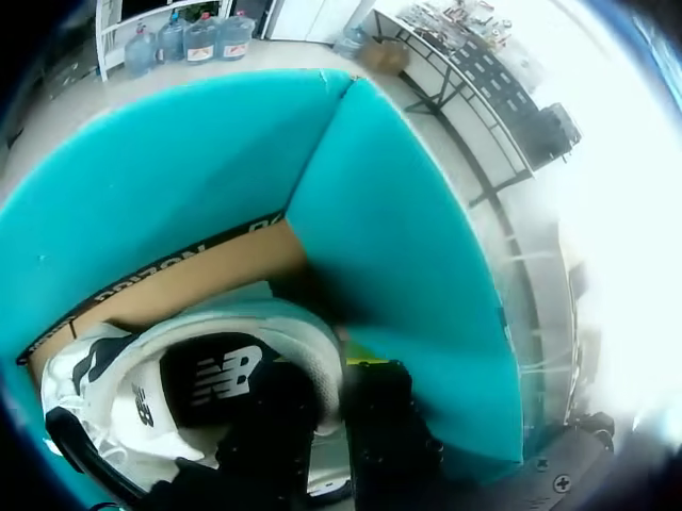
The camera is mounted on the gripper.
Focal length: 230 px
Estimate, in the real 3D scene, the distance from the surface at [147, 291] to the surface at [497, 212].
around 108.7 inches

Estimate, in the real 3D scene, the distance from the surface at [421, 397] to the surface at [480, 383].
around 2.7 inches

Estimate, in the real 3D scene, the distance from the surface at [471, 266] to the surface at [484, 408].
around 3.9 inches

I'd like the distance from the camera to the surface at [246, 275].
around 7.0 inches

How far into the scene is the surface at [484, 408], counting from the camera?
around 3.7 inches

